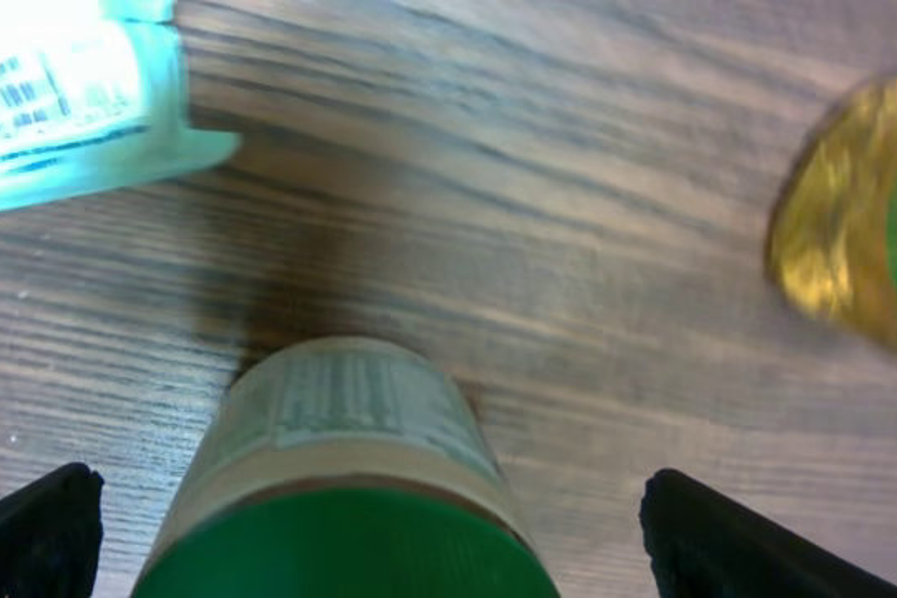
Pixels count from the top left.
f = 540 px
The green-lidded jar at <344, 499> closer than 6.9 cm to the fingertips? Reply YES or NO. YES
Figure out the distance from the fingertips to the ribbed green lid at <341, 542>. 0.032 m
